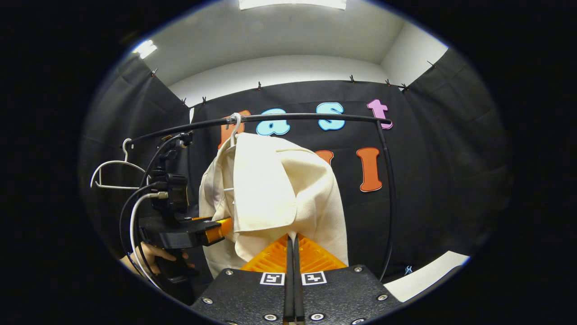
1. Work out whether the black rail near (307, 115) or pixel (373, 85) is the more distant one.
pixel (373, 85)
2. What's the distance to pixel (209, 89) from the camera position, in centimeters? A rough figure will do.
136 centimeters
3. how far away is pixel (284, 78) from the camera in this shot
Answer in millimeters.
1287 millimeters
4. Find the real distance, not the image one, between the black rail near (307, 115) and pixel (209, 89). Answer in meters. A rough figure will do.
1.74 meters
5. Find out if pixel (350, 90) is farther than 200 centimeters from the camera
nope
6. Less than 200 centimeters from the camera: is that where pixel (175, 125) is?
yep
